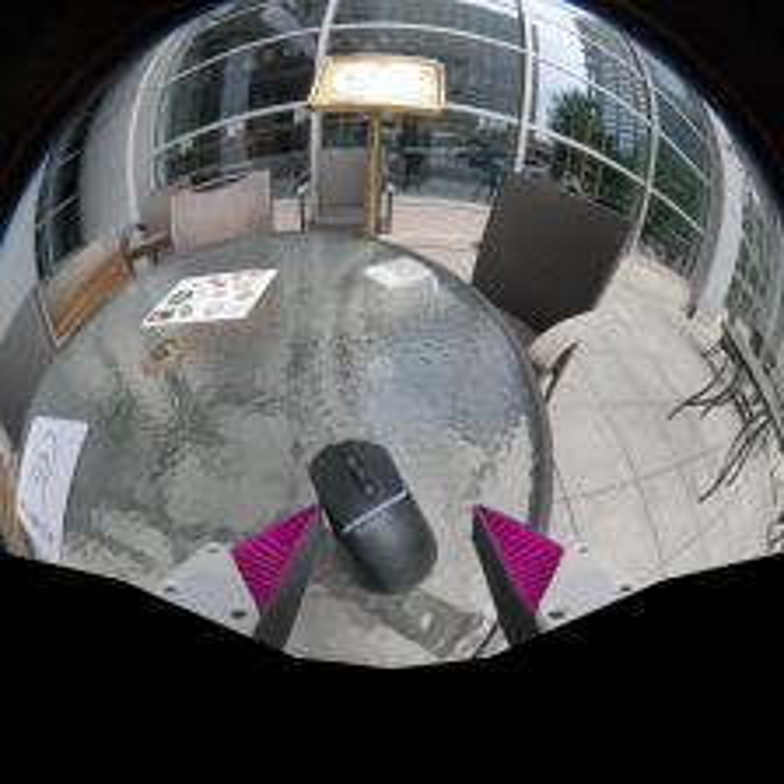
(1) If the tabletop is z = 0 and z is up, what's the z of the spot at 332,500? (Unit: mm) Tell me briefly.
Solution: Its height is 36 mm.
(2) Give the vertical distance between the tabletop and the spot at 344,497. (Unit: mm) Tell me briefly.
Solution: Its height is 39 mm.
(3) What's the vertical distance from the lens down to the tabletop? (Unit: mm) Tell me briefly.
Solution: The camera is at 225 mm.
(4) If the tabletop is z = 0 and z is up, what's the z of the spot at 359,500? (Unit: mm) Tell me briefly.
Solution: Its height is 42 mm.
